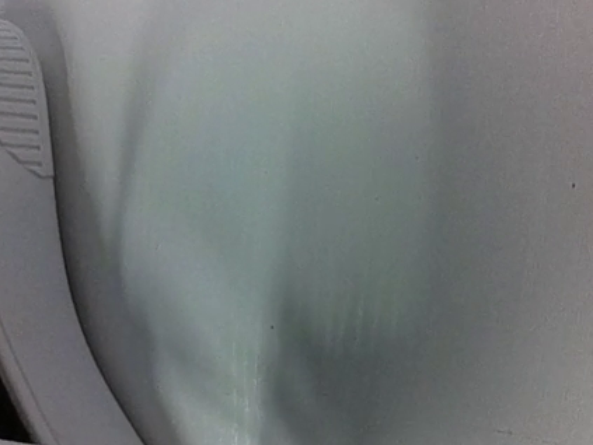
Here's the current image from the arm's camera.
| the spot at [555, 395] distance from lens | 7.8 centimetres |
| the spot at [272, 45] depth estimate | 10.4 centimetres |
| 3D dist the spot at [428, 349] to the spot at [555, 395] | 2.7 centimetres |
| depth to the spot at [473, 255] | 8.6 centimetres |
